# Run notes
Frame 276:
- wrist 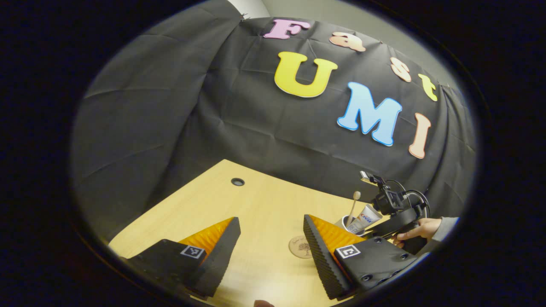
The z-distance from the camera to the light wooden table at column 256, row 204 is 49.0 cm.
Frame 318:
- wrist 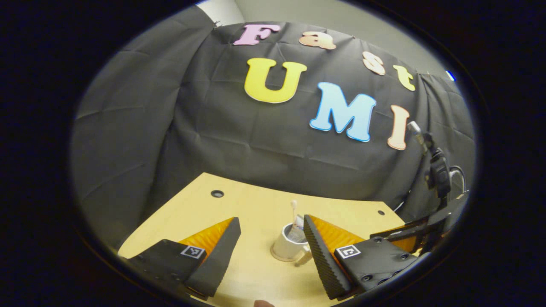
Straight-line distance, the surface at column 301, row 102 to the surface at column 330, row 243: 80.8 cm.
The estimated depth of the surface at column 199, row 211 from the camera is 42.8 cm.
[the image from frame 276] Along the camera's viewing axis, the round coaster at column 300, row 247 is 33.2 cm out.
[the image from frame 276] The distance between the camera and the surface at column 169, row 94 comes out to 56.7 cm.
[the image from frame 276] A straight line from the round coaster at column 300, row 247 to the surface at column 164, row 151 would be 97.3 cm long.
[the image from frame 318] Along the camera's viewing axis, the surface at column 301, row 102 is 74.0 cm out.
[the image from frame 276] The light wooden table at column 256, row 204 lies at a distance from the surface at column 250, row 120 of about 57.4 cm.
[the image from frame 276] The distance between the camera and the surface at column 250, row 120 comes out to 81.5 cm.
